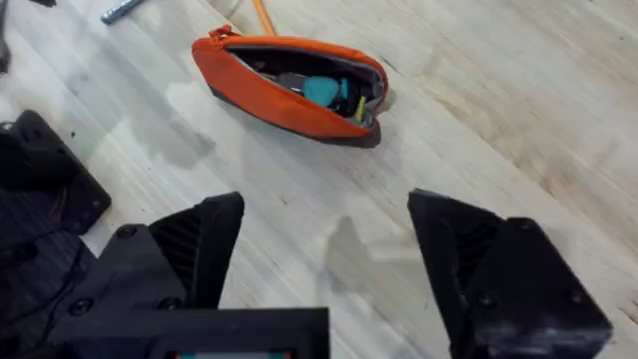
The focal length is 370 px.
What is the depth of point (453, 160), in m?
0.416
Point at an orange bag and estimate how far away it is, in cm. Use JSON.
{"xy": [249, 75], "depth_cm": 38.2}
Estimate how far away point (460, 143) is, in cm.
41.6
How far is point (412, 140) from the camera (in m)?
0.427
